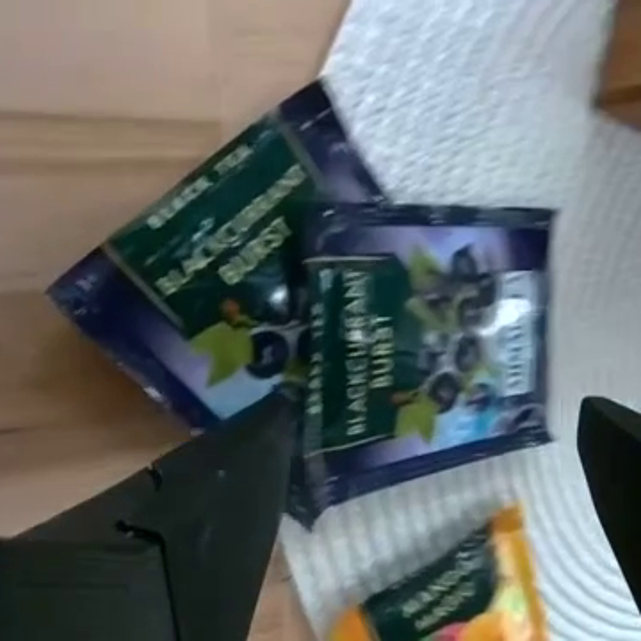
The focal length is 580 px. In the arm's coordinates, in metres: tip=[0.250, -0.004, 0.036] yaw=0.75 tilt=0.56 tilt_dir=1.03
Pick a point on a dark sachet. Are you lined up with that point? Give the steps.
Dark sachet: pixel (182, 294)
Spot straight below the gripper: (374, 388)
Gap right in the picture ≈ -0.040 m
Gap up in the picture ≈ 0.024 m
Picture right, in the arm's axes = (cos(yaw), sin(yaw)) = (cos(0.75), sin(0.75)) = (0.732, 0.682)
Picture up, in the arm's axes = (-sin(yaw), cos(yaw)) = (-0.682, 0.732)
Move = gap right * picture right + gap up * picture up = -0.040 * (0.732, 0.682) + 0.024 * (-0.682, 0.732) = (-0.046, -0.010) m
Goal = tip + move = (0.250, -0.004) + (-0.046, -0.010) = (0.204, -0.014) m
Length of the move = sqrt((-0.046)^2 + (-0.010)^2) = 0.047 m
Lined up (within 0.02 m)? 0.047 >= 0.02, so no
